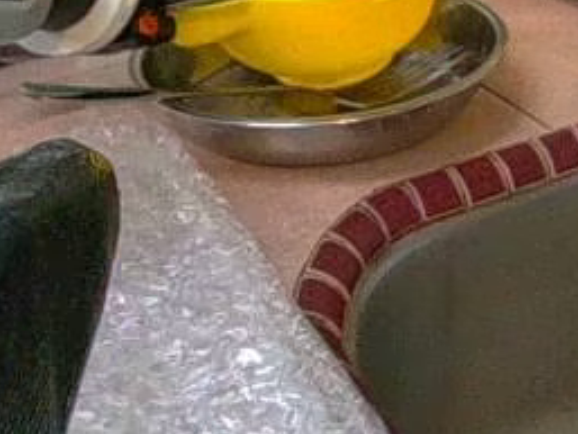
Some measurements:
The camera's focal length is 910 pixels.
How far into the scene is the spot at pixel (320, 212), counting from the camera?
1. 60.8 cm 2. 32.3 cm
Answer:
2.
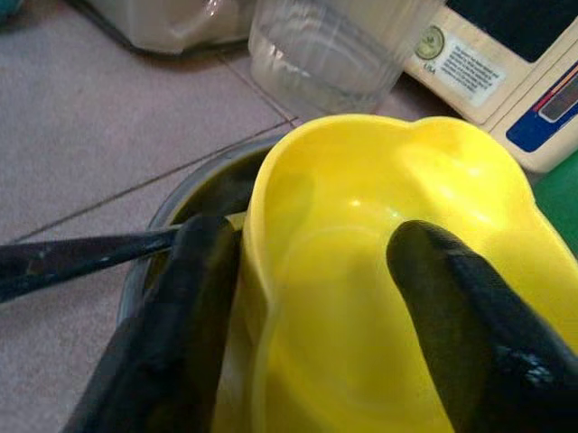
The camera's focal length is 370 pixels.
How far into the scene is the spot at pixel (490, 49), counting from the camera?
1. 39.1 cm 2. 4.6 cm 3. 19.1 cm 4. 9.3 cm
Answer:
3.
